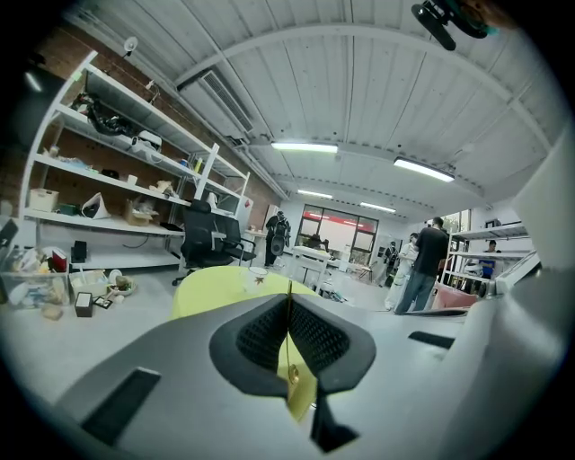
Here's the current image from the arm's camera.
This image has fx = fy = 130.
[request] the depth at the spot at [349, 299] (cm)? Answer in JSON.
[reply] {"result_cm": 302.4}
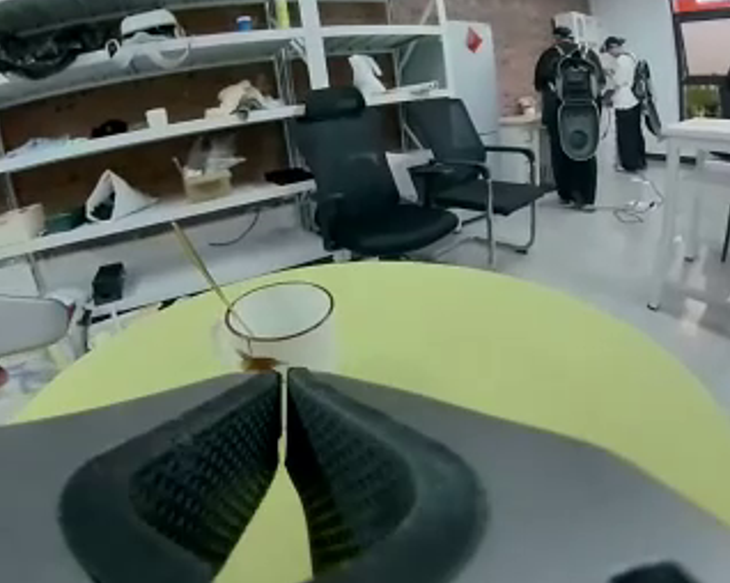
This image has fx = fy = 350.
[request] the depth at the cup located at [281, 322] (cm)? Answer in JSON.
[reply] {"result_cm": 33.1}
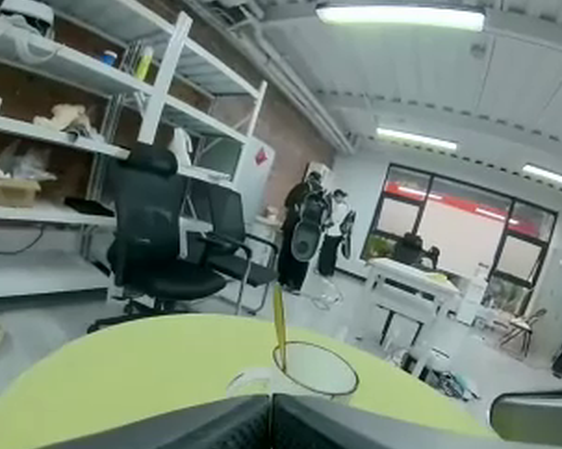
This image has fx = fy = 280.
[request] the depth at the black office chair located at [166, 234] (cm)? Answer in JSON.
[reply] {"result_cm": 192.6}
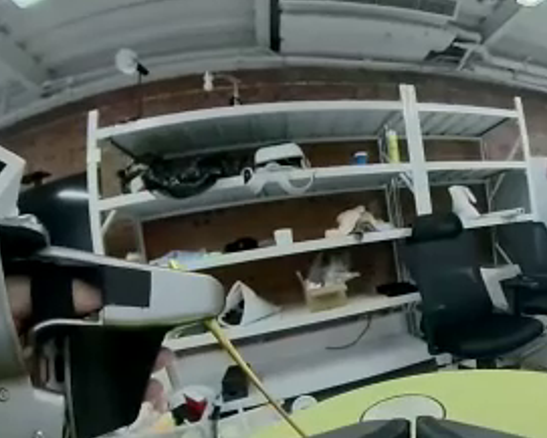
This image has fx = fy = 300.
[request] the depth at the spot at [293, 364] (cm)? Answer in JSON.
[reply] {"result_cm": 257.5}
